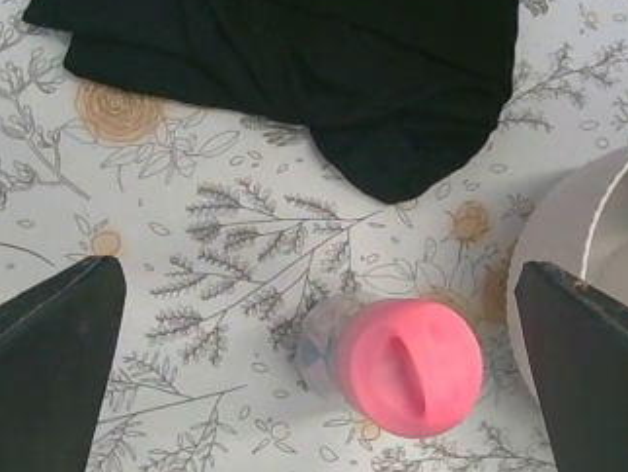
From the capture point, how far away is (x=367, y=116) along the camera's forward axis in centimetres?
34.6

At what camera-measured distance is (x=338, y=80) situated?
0.35m

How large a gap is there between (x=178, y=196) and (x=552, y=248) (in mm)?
165

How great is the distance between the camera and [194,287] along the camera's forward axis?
0.35 meters

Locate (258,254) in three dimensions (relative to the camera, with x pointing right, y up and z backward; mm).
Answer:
(-25, -8, -352)

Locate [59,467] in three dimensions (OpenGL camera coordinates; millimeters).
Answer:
(-39, -35, -121)

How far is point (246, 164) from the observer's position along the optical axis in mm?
355

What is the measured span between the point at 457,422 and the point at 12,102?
0.784 ft

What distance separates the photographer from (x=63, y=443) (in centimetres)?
12.2

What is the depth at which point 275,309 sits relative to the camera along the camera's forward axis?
13.82 inches

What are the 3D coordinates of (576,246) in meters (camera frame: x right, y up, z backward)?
(0.097, -0.004, -0.282)

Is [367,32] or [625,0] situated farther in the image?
[625,0]

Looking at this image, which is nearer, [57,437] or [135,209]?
[57,437]

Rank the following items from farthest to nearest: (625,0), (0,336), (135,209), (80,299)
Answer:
(625,0), (135,209), (80,299), (0,336)

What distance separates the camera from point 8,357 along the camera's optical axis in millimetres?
101

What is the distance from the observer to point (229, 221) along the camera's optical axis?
35.2 centimetres

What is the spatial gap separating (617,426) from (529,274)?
0.05 m

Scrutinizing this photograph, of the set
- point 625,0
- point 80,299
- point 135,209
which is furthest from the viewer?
point 625,0

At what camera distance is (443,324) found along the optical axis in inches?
9.23

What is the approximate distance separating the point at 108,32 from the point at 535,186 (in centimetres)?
21.6

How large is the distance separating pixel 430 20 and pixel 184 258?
0.520ft

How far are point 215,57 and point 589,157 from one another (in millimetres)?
193

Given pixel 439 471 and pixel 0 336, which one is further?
pixel 439 471
